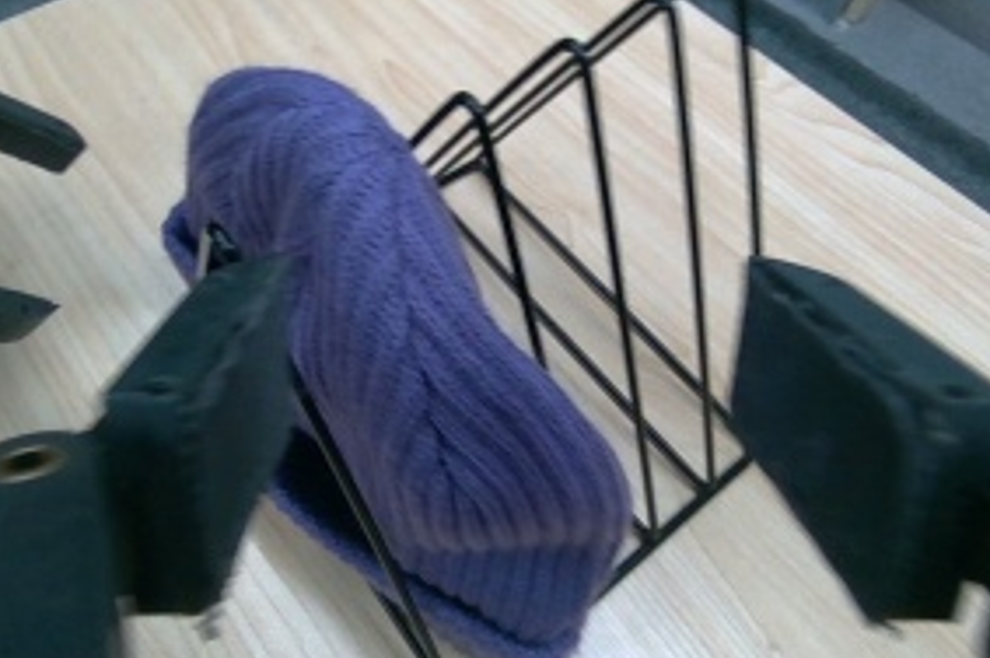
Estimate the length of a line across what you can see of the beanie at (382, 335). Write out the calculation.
True size ≈ 17.3 cm
Endpoints: (210, 89), (582, 619)
Apparent size = √((582 - 210)² + (619 - 89)²) = 648 px
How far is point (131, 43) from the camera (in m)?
0.432
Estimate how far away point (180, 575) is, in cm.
7.1
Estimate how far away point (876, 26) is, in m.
1.342
